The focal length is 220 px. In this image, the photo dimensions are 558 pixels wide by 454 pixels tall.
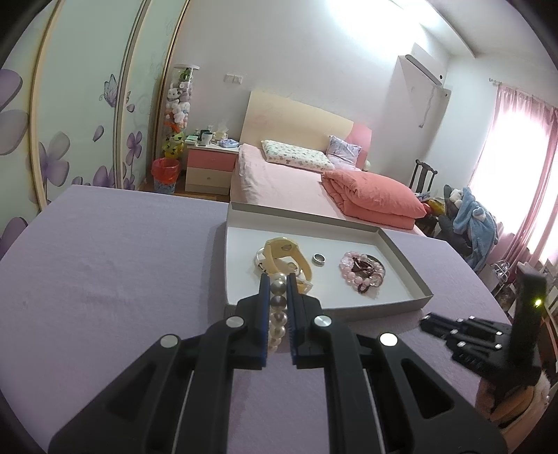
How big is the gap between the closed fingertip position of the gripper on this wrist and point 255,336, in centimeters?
5.7

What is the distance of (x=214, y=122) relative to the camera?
74.55 inches

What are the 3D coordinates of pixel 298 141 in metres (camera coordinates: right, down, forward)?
(0.213, -0.915, 2.132)

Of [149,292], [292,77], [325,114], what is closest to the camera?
[149,292]

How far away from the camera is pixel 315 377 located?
0.578 ft

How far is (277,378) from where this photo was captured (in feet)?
0.55

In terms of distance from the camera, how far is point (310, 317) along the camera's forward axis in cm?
8.5

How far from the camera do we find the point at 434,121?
2.30 m

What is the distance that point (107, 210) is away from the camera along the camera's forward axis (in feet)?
0.95

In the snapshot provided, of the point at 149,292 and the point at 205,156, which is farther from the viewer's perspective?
the point at 205,156

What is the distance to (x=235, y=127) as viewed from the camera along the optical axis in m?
1.98

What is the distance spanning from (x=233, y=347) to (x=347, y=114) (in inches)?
101.20

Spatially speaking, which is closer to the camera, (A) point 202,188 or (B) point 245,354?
(B) point 245,354

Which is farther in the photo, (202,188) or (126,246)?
(202,188)

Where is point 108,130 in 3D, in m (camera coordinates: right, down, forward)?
(-1.025, -0.589, 0.892)

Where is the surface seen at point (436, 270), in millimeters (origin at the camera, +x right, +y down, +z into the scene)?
(402, 107, 429)

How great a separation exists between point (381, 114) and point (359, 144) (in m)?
0.54

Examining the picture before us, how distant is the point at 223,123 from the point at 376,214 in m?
1.65

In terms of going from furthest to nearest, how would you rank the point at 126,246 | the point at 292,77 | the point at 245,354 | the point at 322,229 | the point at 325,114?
1. the point at 325,114
2. the point at 292,77
3. the point at 322,229
4. the point at 126,246
5. the point at 245,354

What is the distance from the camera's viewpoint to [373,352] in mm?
65

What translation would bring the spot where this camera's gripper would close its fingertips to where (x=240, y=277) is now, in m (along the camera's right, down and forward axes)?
(-0.048, 0.028, 0.136)

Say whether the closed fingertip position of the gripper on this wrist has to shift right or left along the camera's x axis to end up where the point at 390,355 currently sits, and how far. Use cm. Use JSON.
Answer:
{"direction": "right", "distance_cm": 3.9}

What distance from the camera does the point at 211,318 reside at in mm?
207

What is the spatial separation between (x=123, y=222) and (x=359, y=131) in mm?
2522

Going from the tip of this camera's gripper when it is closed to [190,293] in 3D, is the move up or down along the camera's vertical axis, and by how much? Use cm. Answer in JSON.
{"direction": "down", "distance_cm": 4.0}

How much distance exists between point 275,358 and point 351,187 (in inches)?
49.01

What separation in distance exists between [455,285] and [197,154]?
6.355ft
